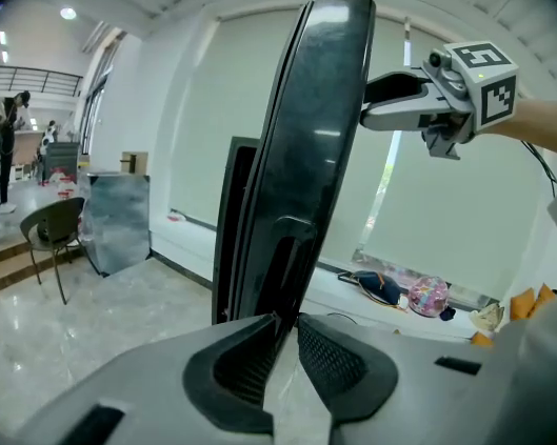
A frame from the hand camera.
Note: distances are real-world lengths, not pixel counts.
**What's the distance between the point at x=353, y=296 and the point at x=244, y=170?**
0.963 m or so.

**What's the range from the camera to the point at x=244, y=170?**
I'd say 0.575 m.

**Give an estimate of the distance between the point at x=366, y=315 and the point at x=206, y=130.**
roughly 1.832 m

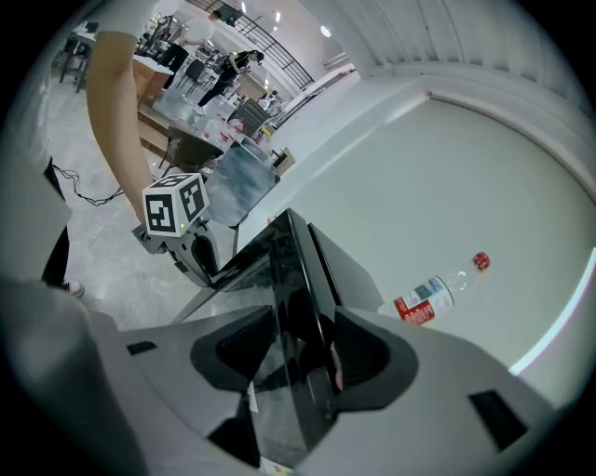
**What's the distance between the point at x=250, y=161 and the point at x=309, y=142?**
0.624 m or so.

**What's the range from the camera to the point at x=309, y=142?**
I'd say 1.250 m.

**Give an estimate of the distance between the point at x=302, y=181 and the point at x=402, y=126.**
roughly 1.039 m

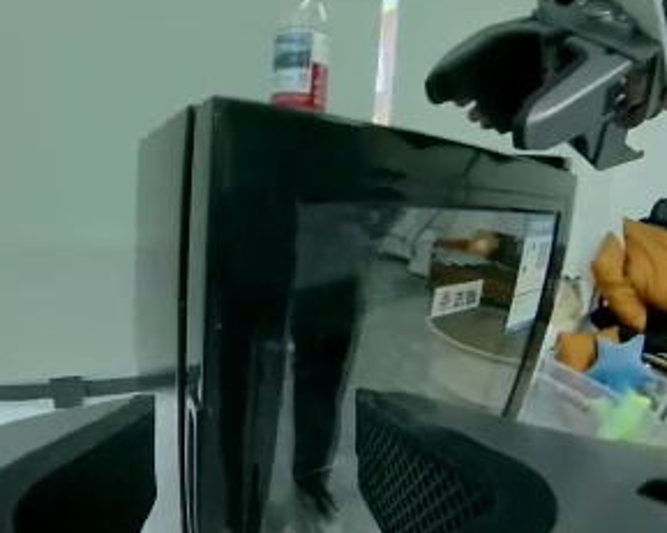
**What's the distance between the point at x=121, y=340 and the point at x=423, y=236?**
0.826 m or so.

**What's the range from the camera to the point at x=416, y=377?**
I'd say 0.206 m.

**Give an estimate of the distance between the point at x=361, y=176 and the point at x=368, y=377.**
roughly 0.114 m

